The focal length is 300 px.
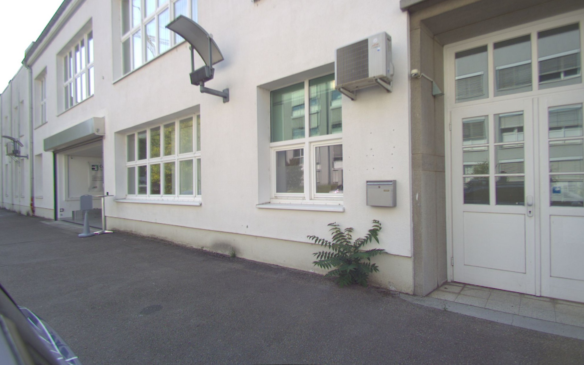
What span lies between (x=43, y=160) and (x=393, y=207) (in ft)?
66.7

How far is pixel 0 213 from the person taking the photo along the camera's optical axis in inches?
803

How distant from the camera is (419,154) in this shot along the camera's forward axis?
3.71m

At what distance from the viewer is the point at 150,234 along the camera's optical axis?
8.16 m

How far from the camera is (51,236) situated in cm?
950

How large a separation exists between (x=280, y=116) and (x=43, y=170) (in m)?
17.8

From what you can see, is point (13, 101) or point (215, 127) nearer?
point (215, 127)

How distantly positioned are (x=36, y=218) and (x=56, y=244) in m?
11.4

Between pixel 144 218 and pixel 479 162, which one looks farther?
pixel 144 218

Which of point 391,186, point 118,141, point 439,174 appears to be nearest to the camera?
point 391,186

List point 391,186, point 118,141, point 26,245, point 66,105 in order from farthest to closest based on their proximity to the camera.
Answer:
point 66,105
point 118,141
point 26,245
point 391,186

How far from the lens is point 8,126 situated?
2098 cm

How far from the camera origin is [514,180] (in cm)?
698

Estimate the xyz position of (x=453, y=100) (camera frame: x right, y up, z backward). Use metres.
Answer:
(2.29, 1.08, -4.17)

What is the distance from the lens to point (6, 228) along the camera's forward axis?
1219 cm

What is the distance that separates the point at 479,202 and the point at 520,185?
4.05 metres

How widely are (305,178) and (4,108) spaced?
2851 cm

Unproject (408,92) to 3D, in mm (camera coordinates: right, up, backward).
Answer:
(1467, 1041, -3676)

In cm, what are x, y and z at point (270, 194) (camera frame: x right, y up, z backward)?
(-31, -23, -564)

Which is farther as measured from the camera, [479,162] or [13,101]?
[13,101]

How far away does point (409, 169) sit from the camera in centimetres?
367

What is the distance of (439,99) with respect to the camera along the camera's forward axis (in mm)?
3952

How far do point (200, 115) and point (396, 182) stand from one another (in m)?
4.48
